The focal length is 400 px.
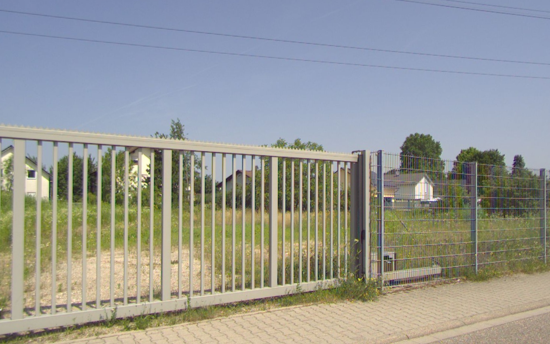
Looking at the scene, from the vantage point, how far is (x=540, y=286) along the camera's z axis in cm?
644

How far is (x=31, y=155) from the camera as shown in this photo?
157 inches

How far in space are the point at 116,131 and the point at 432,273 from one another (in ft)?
18.6

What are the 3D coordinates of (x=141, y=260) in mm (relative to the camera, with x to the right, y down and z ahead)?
(-2991, 1907, 8774)

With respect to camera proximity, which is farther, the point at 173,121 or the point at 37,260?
the point at 173,121

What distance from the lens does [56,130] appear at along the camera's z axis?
13.5ft

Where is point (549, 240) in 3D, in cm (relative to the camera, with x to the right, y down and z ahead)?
(626, 150, 913)

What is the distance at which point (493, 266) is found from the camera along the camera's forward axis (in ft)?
25.5

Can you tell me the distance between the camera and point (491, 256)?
7.61 meters

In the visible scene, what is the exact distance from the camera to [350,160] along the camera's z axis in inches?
248

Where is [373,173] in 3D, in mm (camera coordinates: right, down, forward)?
(1512, 18, 6132)

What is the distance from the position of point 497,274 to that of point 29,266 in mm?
9327

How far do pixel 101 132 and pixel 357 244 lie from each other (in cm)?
391

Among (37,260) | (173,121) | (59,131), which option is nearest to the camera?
(59,131)

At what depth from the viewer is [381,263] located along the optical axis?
654 centimetres

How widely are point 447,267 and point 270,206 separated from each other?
3.89 metres

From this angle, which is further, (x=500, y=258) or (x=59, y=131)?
(x=500, y=258)

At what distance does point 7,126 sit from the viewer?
12.7 ft

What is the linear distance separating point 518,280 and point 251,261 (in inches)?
196

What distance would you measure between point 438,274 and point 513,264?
2176 millimetres

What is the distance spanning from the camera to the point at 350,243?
6.16 m

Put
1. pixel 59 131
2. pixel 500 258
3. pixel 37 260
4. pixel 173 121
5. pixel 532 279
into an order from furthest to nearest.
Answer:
pixel 173 121
pixel 37 260
pixel 500 258
pixel 532 279
pixel 59 131

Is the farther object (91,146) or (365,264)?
(365,264)
